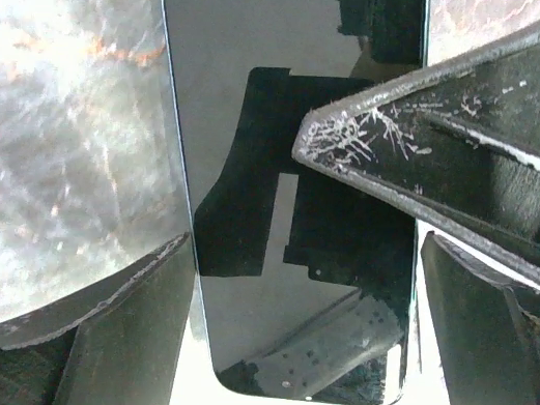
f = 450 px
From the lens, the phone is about 12.5 centimeters away.
